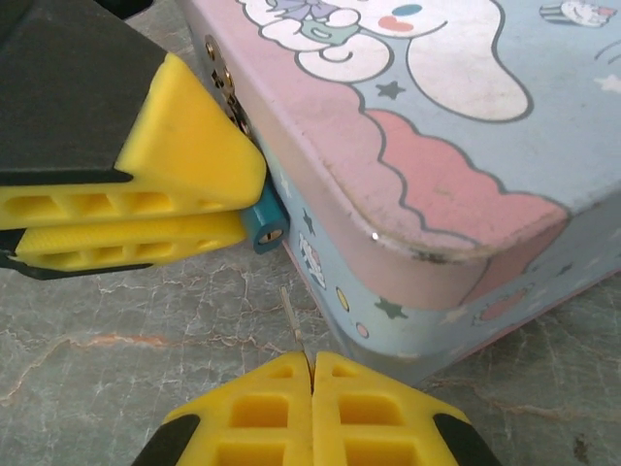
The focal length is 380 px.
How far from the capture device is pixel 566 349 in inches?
5.20

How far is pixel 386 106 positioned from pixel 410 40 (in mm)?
25

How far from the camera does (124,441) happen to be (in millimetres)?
174

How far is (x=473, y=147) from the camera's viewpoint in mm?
68

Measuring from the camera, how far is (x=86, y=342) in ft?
0.690

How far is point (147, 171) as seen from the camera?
8.1 centimetres

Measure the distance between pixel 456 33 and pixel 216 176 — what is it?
0.067m

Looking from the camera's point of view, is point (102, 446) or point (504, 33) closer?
point (504, 33)

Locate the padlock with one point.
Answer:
[260, 225]

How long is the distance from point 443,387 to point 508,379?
23 mm

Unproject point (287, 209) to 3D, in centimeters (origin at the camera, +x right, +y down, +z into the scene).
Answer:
(-0.8, -0.6, 10.8)

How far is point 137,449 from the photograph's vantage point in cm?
17.0

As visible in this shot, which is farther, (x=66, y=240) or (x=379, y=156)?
(x=66, y=240)

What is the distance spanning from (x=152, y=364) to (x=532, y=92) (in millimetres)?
193

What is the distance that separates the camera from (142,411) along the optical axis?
0.585ft

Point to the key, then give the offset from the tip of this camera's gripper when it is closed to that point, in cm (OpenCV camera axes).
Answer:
(285, 300), offset (-1.4, -0.2, 8.5)

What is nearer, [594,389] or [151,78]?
[151,78]

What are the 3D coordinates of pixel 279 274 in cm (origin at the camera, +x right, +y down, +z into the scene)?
(-1.7, 2.2, 18.8)

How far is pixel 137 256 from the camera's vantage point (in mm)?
117
